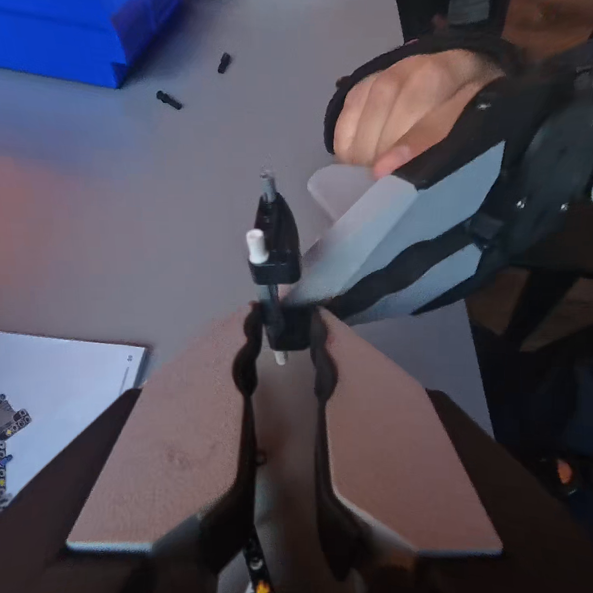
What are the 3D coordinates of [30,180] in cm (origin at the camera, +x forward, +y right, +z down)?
(33.3, -20.4, -8.6)

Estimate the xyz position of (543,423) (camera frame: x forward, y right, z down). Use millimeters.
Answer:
(301, 180, 94)

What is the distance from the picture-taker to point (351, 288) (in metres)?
0.17

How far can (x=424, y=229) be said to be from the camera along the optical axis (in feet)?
0.53

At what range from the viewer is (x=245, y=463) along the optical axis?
0.242 feet

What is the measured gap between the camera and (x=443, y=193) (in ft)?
0.51

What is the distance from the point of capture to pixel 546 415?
30.3 cm

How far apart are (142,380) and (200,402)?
0.571 feet

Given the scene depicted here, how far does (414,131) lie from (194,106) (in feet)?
0.91

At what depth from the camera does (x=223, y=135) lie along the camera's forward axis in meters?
0.38

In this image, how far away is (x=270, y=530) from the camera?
202mm

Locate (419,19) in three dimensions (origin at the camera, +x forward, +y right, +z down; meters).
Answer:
(0.889, 0.234, -0.520)

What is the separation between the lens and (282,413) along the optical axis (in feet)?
0.78

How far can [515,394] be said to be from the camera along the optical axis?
1.122 ft

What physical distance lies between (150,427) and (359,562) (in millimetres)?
47

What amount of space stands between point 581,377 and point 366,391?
0.27 m
